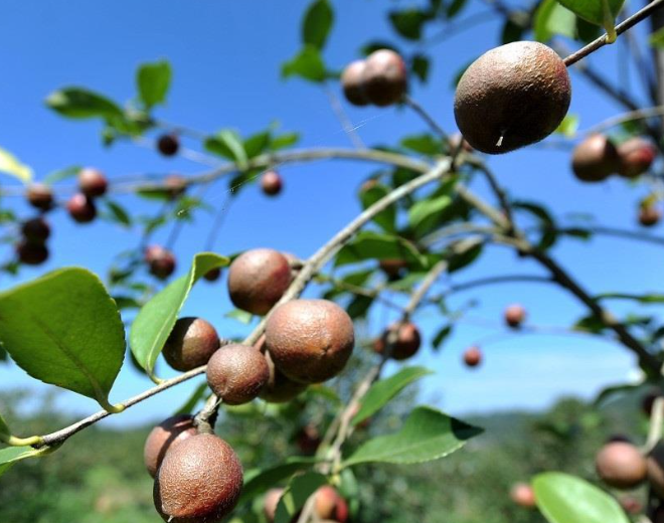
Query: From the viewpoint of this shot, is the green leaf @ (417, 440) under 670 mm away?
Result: Yes.
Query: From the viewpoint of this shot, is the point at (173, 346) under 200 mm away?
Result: No.
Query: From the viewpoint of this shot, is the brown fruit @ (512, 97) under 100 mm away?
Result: No.
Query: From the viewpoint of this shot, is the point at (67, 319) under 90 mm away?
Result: No.
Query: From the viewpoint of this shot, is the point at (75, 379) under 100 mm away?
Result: No.
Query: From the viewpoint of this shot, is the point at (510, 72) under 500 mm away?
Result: Yes.
